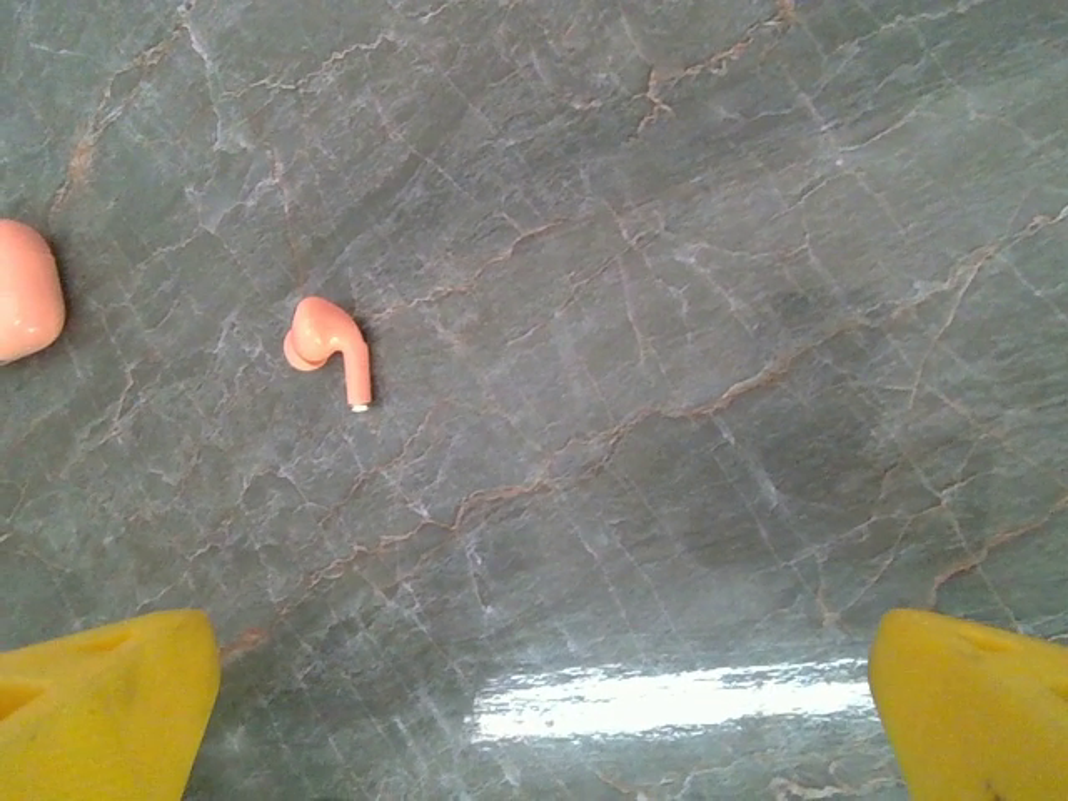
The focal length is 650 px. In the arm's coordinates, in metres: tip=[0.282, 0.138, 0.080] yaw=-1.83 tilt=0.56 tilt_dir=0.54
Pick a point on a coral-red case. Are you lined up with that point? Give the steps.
Coral-red case: at (25, 292)
Going straight down, the gripper lands at: (655, 525)
Error right in the picture ≈ -0.201 m
Error up in the picture ≈ 0.059 m
Picture right, in the arm's axes = (cos(yaw), sin(yaw)) = (cos(-1.83), sin(-1.83)) = (-0.256, -0.967)
Picture up, in the arm's axes = (-sin(yaw), cos(yaw)) = (0.967, -0.256)
Move = error right × picture right + error up × picture up = -0.201 × (-0.256, -0.967) + 0.059 × (0.967, -0.256) = (0.109, 0.179) m
Goal = tip + move = (0.282, 0.138) + (0.109, 0.179) = (0.391, 0.317) m
Distance to move = √(0.109² + 0.179²) = 0.210 m
Lined up (within 0.02 m)? 0.210 ≥ 0.02, so no
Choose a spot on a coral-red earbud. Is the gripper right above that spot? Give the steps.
Coral-red earbud: at (326, 351)
Going straight down, the gripper lands at: (655, 525)
Error right in the picture ≈ -0.086 m
Error up in the picture ≈ 0.040 m
Picture right, in the arm's axes = (cos(yaw), sin(yaw)) = (cos(-1.83), sin(-1.83)) = (-0.256, -0.967)
Picture up, in the arm's axes = (-sin(yaw), cos(yaw)) = (0.967, -0.256)
Move = error right × picture right + error up × picture up = -0.086 × (-0.256, -0.967) + 0.040 × (0.967, -0.256) = (0.061, 0.073) m
Goal = tip + move = (0.282, 0.138) + (0.061, 0.073) = (0.343, 0.211) m
Distance to move = √(0.061² + 0.073²) = 0.095 m
Lined up (within 0.02 m)? 0.095 ≥ 0.02, so no
